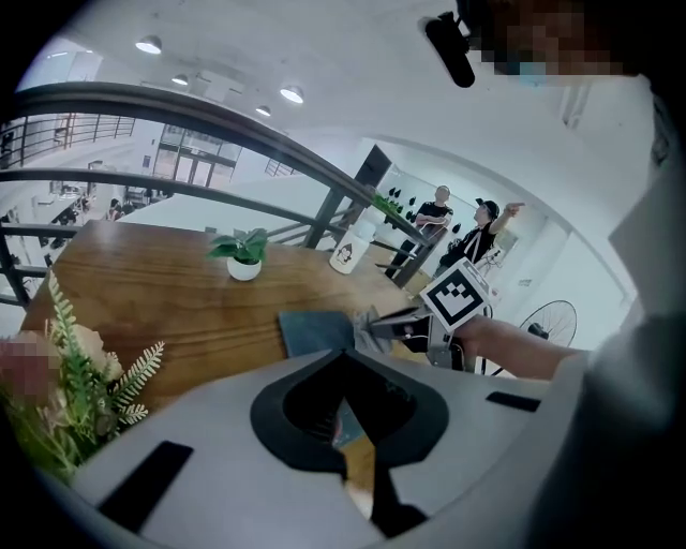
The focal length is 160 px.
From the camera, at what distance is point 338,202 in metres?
0.655

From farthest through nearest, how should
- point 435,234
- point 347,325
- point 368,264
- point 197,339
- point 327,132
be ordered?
1. point 327,132
2. point 435,234
3. point 368,264
4. point 347,325
5. point 197,339

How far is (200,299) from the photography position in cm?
20.0

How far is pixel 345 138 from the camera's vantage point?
299.8 cm

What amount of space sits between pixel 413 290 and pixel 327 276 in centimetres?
322.8

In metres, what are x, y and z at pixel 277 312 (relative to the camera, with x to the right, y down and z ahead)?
(-0.112, 0.071, 0.267)

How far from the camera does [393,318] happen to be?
253 millimetres

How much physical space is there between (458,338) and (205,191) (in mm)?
654

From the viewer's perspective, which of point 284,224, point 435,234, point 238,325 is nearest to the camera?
point 238,325

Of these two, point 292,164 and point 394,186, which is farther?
point 394,186

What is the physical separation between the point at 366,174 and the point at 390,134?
1.416 meters

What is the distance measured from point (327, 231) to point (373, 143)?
353.8cm

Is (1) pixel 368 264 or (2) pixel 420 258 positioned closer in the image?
(1) pixel 368 264

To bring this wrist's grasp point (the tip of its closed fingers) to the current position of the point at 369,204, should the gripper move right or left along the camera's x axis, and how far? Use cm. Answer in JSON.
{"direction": "right", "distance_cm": 12.8}

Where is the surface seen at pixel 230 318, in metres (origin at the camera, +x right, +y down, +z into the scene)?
(-0.163, 0.070, 0.208)

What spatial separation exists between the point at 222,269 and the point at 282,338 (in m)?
0.176

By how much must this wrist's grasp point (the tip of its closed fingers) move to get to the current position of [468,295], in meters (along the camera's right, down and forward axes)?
(0.143, -0.025, 0.053)

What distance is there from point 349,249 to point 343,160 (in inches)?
138.05

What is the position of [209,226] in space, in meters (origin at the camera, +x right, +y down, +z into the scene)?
(-1.510, -0.517, 1.525)

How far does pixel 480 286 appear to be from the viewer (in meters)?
0.158

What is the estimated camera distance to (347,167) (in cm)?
309.6

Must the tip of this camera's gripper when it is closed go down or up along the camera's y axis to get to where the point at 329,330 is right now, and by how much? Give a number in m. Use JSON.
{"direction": "down", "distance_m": 0.051}

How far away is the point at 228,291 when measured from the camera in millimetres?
243

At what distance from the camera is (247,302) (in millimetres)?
247

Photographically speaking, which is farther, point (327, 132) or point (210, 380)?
point (327, 132)

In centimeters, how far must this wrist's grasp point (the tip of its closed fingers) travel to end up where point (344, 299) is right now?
30.1

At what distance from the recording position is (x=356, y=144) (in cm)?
288.2
